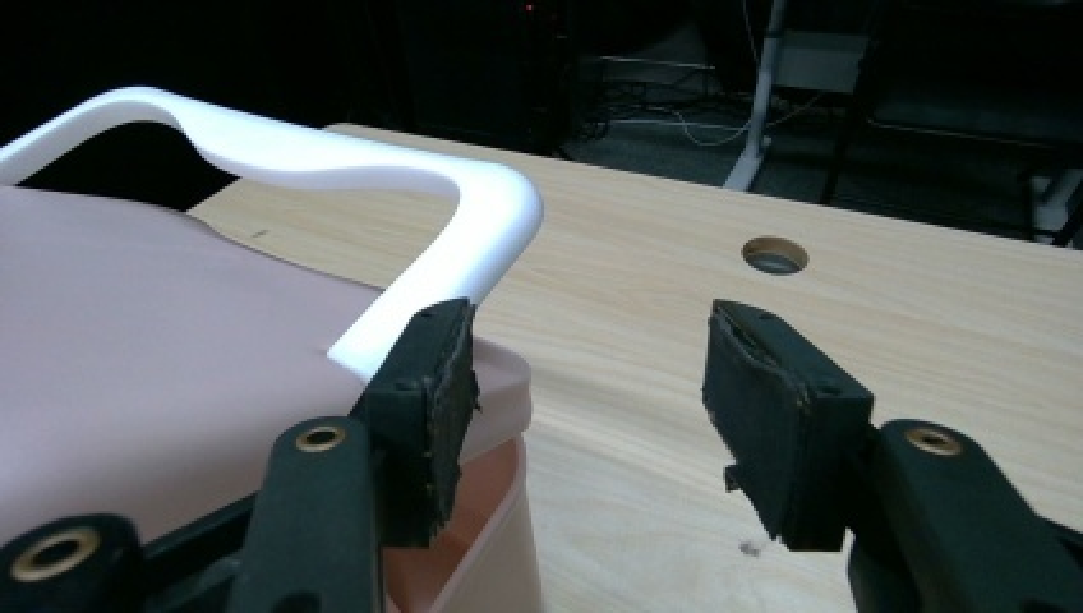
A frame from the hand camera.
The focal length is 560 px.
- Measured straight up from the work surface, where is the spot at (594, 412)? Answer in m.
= 0.000
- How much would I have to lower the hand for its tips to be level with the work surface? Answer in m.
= 0.202
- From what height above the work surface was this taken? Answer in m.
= 0.284
